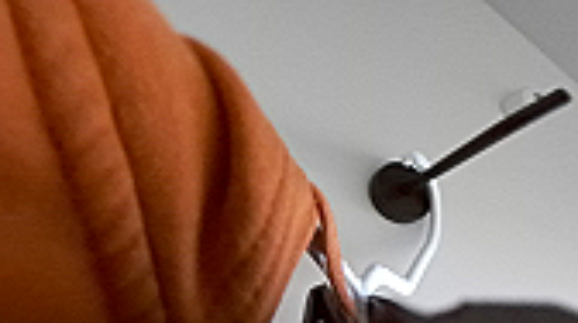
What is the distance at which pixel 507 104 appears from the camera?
24.0 cm

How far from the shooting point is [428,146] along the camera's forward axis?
210mm

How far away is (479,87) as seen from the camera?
0.243m

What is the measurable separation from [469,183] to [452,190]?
1.2 cm

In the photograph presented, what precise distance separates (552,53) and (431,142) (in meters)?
0.176

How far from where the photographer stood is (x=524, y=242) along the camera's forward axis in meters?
0.205

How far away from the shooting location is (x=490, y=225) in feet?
0.656

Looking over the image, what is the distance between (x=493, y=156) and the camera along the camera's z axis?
216 millimetres

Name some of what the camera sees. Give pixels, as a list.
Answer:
- dark rail (493,132)

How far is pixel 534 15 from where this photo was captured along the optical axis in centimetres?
27.8

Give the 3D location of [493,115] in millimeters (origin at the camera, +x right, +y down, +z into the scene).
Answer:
(159, -42, 234)

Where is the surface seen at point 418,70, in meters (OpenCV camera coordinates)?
(0.104, -0.077, 0.240)

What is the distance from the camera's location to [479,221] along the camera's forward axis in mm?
200

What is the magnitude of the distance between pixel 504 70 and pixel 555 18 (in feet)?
0.240
